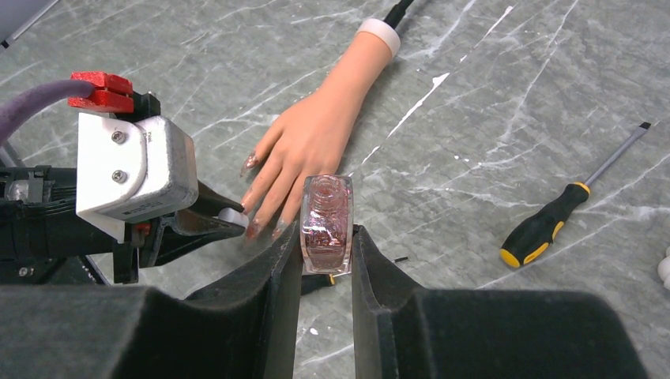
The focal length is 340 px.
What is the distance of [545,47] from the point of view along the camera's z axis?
0.37 m

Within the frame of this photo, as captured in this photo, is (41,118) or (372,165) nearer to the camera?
(372,165)

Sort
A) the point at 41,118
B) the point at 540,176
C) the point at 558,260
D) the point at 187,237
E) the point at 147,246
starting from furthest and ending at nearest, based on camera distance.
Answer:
the point at 41,118, the point at 540,176, the point at 558,260, the point at 187,237, the point at 147,246

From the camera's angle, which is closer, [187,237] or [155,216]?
[155,216]

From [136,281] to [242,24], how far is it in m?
0.34

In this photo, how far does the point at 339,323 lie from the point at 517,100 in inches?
11.63

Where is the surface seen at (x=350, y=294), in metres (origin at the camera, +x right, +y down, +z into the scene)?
(0.009, 0.105, 0.339)

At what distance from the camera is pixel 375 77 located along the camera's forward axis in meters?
0.37

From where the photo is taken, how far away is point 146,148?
6.20 inches

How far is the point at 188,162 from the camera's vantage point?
0.17m

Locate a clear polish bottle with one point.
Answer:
(327,223)

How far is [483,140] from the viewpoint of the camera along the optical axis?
1.171 feet

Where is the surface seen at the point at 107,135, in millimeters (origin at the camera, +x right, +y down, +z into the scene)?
(-108, -24, 158)

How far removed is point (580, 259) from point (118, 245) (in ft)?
1.23

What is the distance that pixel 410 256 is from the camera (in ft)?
1.11

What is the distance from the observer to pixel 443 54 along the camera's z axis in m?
0.39

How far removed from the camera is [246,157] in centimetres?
39.1

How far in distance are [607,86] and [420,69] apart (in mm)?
192
